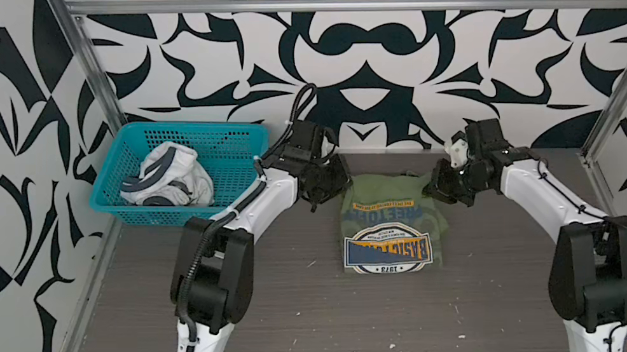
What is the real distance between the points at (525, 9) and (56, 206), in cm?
103.3
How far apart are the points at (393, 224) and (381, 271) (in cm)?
10.4
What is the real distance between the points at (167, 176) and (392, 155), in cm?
56.5
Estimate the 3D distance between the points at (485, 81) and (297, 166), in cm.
57.5
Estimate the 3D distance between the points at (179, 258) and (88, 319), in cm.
50.2
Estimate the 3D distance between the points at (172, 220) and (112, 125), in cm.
31.2
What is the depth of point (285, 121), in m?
1.21
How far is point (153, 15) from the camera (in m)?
1.00
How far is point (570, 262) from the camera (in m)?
0.59
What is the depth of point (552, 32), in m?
1.03
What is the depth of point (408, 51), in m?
1.06
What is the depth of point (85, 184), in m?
1.04
